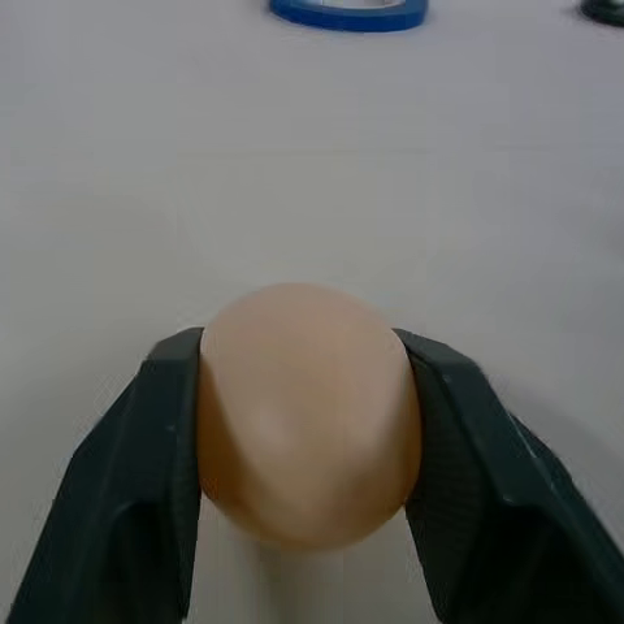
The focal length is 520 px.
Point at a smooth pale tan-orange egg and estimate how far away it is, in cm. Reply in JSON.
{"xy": [308, 408], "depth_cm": 7.2}
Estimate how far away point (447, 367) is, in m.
0.075
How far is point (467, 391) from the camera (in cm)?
7.1
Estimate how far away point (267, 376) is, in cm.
7.5
